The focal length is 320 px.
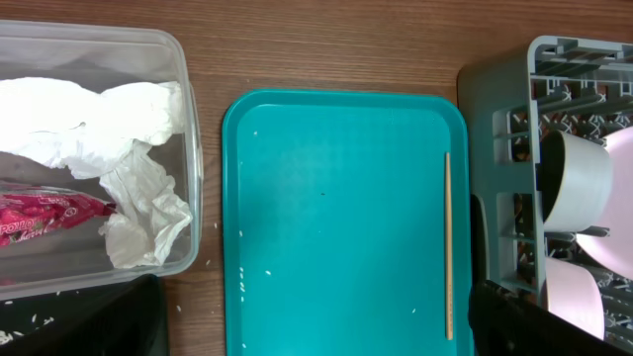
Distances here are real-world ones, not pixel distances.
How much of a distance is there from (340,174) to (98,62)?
0.268m

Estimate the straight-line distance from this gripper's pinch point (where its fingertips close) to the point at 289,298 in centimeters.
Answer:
29.0

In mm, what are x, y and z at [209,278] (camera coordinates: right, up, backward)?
(-117, -107, -347)

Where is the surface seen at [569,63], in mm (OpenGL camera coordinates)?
(318, 146, -402)

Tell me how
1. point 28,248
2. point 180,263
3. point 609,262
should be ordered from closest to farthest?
point 180,263
point 28,248
point 609,262

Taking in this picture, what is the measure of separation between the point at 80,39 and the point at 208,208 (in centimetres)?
18.6

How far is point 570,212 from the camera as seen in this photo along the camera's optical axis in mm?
324

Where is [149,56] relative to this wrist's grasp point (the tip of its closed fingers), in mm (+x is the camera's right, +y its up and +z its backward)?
(-142, 138, -176)

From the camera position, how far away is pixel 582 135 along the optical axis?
45.2cm

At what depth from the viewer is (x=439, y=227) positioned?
416 mm

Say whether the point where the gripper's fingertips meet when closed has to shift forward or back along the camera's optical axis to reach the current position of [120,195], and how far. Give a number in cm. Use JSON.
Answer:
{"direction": "forward", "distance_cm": 17.7}

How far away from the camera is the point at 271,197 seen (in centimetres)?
36.4

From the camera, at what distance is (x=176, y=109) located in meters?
0.315

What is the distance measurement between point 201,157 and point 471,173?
33.2 cm

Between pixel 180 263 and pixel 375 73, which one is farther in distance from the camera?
pixel 375 73

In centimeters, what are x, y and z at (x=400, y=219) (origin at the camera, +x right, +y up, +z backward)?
(10.3, -5.0, -40.2)

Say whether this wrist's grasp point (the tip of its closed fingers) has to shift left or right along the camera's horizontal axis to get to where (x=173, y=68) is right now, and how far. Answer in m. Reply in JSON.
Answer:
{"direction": "left", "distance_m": 0.113}

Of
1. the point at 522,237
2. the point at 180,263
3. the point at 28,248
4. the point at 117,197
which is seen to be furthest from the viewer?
the point at 522,237

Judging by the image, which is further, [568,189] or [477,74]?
[477,74]

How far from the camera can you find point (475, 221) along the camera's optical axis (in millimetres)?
411

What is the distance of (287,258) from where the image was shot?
14.40 inches

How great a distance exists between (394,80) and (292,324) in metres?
0.322

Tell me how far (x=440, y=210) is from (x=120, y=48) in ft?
1.264

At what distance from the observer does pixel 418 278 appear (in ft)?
1.333

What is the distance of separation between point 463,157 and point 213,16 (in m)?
0.346

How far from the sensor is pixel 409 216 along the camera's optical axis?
406mm

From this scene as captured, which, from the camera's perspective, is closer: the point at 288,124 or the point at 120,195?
the point at 120,195
